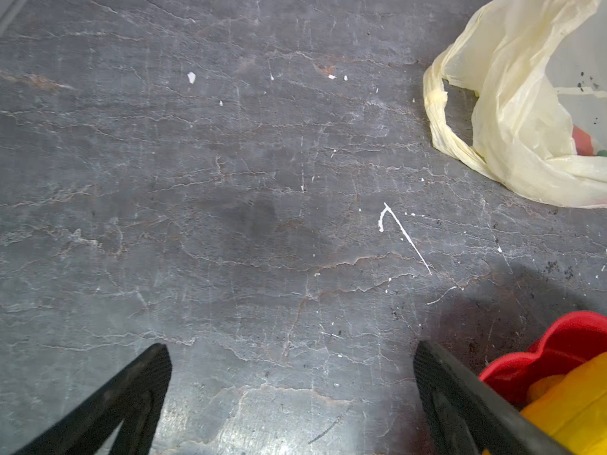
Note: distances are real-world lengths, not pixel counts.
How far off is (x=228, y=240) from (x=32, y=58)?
212 millimetres

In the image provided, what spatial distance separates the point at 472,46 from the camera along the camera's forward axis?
252 millimetres

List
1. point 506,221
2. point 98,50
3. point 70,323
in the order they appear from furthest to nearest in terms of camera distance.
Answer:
1. point 506,221
2. point 98,50
3. point 70,323

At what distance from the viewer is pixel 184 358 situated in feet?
0.586

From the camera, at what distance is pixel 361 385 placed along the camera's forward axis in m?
0.199

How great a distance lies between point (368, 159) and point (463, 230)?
10.7 centimetres

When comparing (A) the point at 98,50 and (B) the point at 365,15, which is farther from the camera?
(B) the point at 365,15

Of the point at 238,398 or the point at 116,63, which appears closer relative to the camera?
the point at 238,398

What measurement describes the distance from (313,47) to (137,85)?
165 mm

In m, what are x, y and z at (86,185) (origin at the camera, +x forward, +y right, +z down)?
(0.185, -0.164, -0.030)

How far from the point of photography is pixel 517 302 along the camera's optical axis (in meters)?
0.240

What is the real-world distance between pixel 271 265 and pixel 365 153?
0.129m

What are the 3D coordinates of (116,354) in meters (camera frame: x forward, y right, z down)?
(0.171, -0.127, 0.080)

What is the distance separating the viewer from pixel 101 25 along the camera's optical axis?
0.209 metres

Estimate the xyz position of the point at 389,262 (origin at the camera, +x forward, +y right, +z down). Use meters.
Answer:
(0.221, 0.073, 0.028)

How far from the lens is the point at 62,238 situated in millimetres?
176

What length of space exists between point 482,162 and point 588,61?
247 millimetres

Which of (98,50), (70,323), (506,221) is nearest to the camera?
(70,323)

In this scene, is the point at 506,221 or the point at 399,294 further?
the point at 506,221

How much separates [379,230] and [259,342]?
0.130 metres

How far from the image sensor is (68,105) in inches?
7.56

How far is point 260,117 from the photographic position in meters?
0.222

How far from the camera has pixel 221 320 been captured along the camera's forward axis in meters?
0.188
